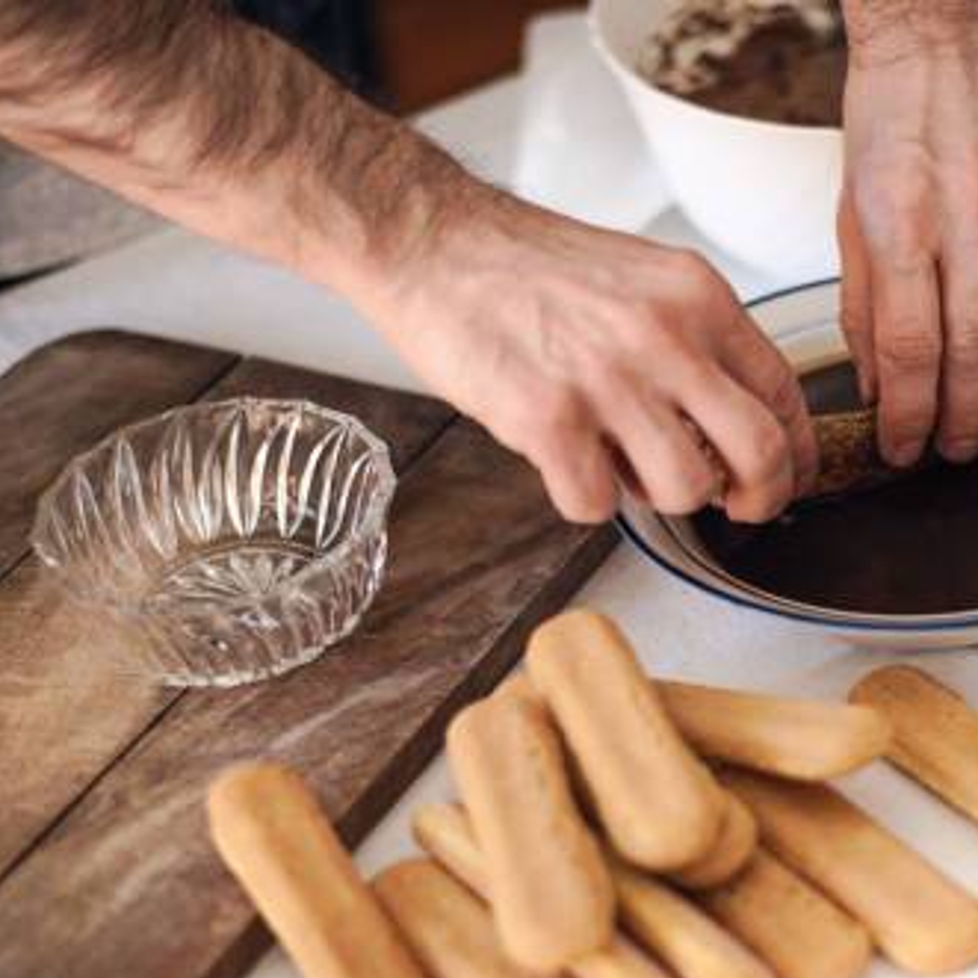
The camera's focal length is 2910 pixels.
What's the actual width across the clear glass cup at 223,536? [millimetres] Roughly is fine. Format: JSON
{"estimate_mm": 115}
Identify the one closer to the camera: the clear glass cup at 223,536 or the ladyfinger biscuit at 326,917. Format: JSON
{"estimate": "ladyfinger biscuit"}
